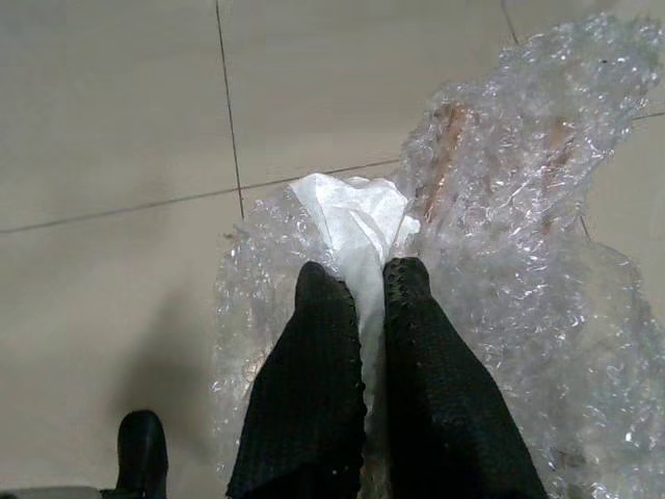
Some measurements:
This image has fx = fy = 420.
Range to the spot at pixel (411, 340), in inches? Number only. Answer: 2.7
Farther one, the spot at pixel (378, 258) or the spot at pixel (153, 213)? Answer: spot at pixel (153, 213)
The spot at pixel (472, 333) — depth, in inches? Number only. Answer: 4.2
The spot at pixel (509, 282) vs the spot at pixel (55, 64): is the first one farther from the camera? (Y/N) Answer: N
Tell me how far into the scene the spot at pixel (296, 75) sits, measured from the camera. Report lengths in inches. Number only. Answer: 32.6
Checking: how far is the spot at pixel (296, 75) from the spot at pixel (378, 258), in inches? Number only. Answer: 31.8
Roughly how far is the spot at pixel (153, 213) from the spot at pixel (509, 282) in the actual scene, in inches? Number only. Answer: 29.9
